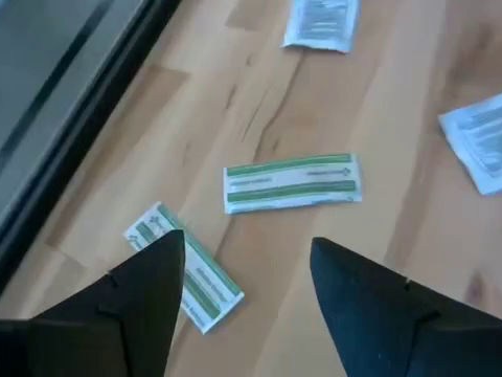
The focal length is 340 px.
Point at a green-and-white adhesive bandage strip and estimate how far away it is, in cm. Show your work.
Location: (314, 179)
Edges: (224, 189), (359, 176)
Size in the image = √((359 - 224)² + (189 - 176)²) = 136 px
Actual size ≈ 8.9 cm
Depth = focal length · actual size / size in the image = 340 · 8.9 / 136 = 22.2 cm
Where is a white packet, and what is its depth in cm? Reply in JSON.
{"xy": [494, 129], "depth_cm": 20.8}
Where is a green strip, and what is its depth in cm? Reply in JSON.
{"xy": [333, 158], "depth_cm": 22.6}
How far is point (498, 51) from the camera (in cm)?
22.7
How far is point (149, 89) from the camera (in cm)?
28.4
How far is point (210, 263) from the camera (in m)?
0.221
